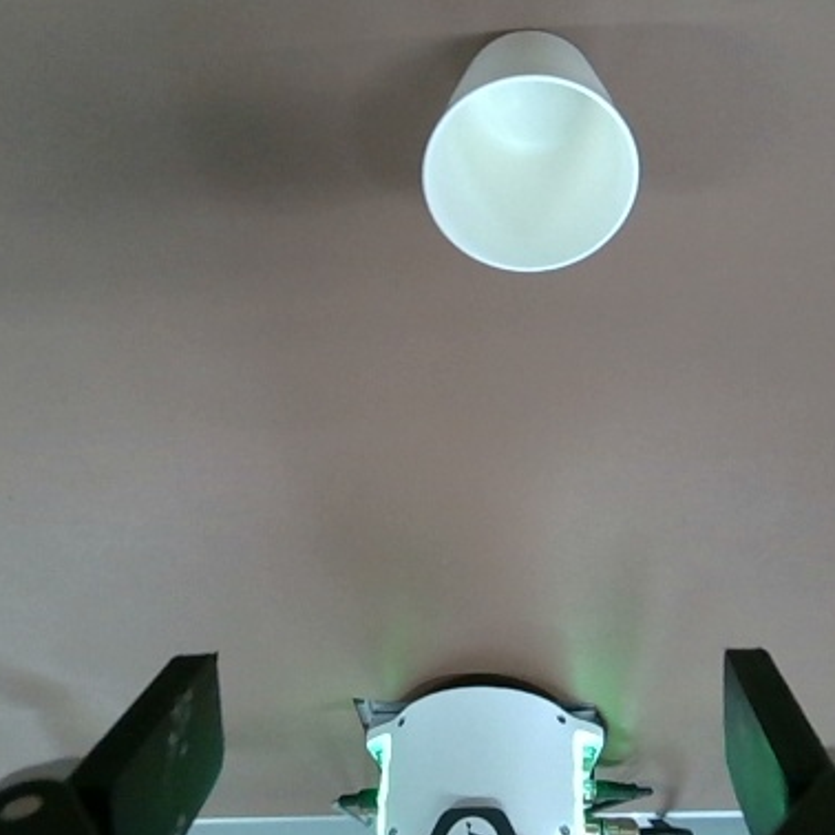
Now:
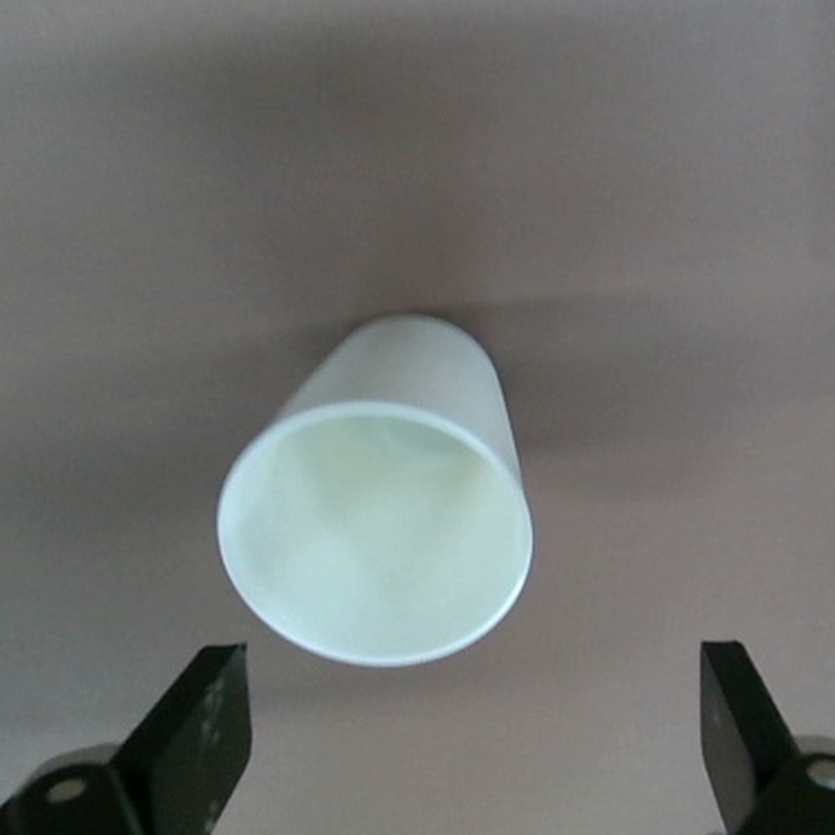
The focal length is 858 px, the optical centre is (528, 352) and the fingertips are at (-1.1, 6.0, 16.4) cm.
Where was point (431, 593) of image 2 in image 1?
[546, 232]
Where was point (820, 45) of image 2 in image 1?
out of view
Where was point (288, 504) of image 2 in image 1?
[452, 162]
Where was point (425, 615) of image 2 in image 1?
[541, 245]
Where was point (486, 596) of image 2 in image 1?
[588, 235]
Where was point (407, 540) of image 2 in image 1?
[530, 199]
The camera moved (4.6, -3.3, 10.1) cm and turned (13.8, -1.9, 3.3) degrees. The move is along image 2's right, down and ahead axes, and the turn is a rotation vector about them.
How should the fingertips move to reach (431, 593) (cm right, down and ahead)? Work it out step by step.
Match in image 1: (546, 232)
Lens distortion: small
Corrected for the turn = (546, 232) rotated by (-13.8, 1.9, -3.3) degrees = (574, 438)
Disparity in y = 438 - 593 = -155 px
Pixels from centre = 438 - 352 = 86 px
Depth = (focal length * move down - pixels from centre * move ahead) / disparity = (858 * (-3.3) - 86 * 10.1) / (-155) = (-2831.4 - 868.6) / (-155) = -3700 / (-155) = 23.9 cm
Right of the camera = (x - centre x) * depth / focal length = (431 - 528) * 23.9 / 858 = -2.7 cm
Down from the camera = (y - centre y) * depth / focal length = (593 - 352) * 23.9 / 858 = 6.7 cm
From the fingertips = (right, down, depth) - fingertips = (-2.7, 6.7, 23.9) - (-1.1, 6.0, 16.4) = (-1.6, 0.7, 7.5) cm
Between the fingers? no
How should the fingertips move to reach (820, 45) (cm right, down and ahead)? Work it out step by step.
Match in image 1: out of view, so can't triangulate
Depth by eye ~ 23.6 cm
Right of the camera = (x - centre x) * depth / focal length = (820 - 528) * 23.6 / 858 = 8.0 cm
Down from the camera = (y - centre y) * depth / focal length = (45 - 352) * 23.6 / 858 = -8.4 cm
From the fingertips = (right, down, depth) - fingertips = (8.0, -8.4, 23.6) - (-1.1, 6.0, 16.4) = (9.1, -14.4, 7.2) cm
Between the fingers? no
